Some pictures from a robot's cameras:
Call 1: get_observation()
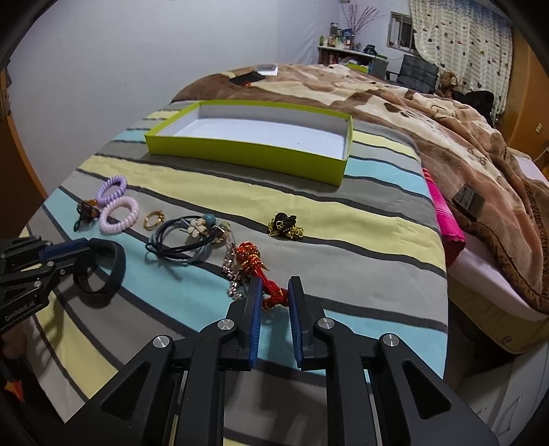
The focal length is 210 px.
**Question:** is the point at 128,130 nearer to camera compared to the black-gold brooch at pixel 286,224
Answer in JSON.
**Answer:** {"estimate": false}

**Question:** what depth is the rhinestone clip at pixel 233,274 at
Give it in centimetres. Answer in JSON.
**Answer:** {"estimate_cm": 14.7}

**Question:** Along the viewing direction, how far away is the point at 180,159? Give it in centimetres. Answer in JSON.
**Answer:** {"estimate_cm": 24.7}

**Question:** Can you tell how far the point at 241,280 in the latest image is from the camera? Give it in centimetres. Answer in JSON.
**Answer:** {"estimate_cm": 14.4}

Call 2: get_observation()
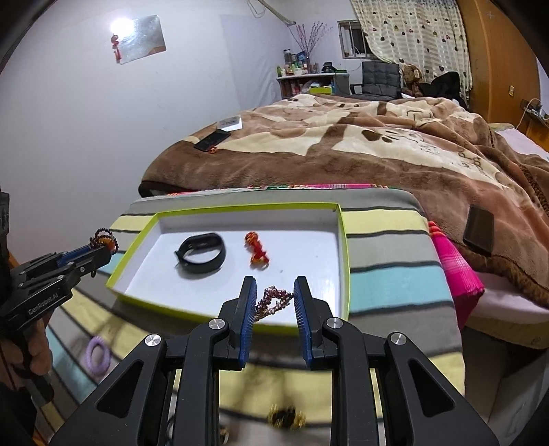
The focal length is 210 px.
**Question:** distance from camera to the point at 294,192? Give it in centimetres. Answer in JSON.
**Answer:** {"estimate_cm": 33.0}

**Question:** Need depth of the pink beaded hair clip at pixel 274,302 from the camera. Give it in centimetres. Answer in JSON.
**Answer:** {"estimate_cm": 13.0}

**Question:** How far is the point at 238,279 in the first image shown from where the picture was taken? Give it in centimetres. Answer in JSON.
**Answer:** {"estimate_cm": 14.4}

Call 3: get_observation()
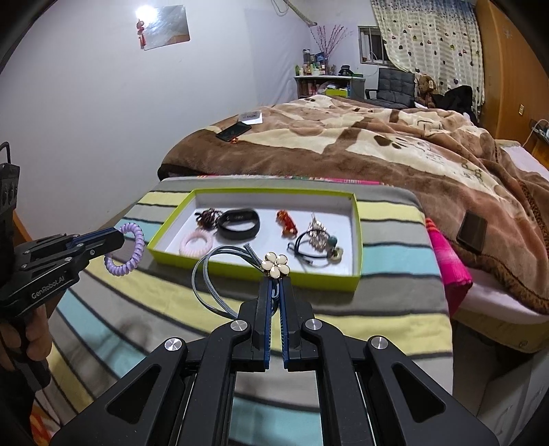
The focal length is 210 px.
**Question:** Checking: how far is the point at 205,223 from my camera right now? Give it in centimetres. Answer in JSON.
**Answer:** {"estimate_cm": 31.3}

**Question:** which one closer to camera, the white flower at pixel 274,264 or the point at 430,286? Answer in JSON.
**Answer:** {"estimate": "white flower at pixel 274,264"}

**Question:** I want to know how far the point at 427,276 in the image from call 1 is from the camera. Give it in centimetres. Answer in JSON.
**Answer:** {"estimate_cm": 13.9}

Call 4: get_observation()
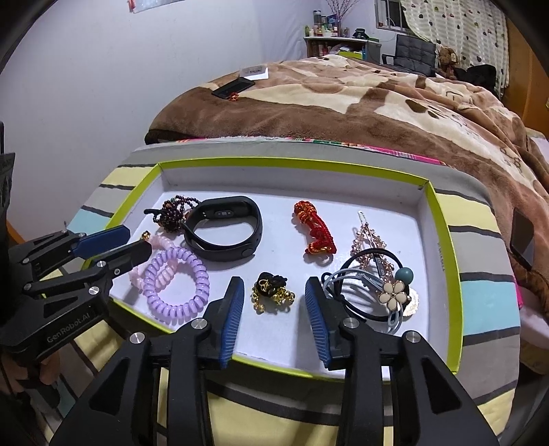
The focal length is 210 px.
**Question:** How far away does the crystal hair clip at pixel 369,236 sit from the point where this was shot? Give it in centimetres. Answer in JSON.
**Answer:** {"estimate_cm": 14.0}

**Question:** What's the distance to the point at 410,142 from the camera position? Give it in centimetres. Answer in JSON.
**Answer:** {"estimate_cm": 35.7}

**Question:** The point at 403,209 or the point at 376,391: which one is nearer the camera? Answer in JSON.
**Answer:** {"estimate": "point at 376,391"}

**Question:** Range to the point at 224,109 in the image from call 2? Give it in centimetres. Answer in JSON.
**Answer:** {"estimate_cm": 168.1}

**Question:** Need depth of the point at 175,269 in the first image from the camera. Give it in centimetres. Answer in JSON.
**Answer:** {"estimate_cm": 14.8}

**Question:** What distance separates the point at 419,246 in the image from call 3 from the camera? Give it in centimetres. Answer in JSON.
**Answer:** {"estimate_cm": 24.1}

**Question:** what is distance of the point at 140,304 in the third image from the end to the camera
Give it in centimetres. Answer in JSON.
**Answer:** {"estimate_cm": 19.3}

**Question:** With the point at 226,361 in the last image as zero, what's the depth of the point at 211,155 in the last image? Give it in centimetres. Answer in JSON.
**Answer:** {"estimate_cm": 18.8}

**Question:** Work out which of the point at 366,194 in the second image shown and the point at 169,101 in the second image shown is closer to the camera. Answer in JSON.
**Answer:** {"estimate": "point at 366,194 in the second image shown"}

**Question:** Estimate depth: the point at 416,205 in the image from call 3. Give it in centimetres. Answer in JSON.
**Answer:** {"estimate_cm": 31.1}

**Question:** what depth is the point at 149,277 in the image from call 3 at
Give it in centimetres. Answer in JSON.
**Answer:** {"estimate_cm": 26.2}

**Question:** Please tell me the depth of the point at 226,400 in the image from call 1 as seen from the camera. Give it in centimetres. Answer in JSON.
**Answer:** {"estimate_cm": 9.1}

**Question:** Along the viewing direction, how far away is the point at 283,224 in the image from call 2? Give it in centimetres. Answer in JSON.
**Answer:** {"estimate_cm": 27.4}

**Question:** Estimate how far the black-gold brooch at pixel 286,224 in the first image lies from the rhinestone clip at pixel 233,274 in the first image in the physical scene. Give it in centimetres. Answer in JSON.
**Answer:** {"estimate_cm": 5.6}

